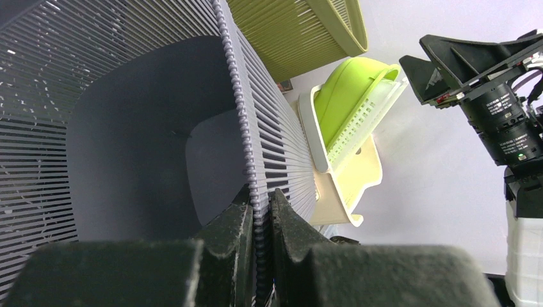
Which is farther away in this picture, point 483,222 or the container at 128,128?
Point 483,222

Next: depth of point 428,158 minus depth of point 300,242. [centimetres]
About 65.1 cm

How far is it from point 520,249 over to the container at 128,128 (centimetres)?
About 58.7 cm

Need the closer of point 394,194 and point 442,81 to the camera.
Point 442,81

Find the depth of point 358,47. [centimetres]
About 36.0 cm

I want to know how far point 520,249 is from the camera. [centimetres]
About 40.9 cm

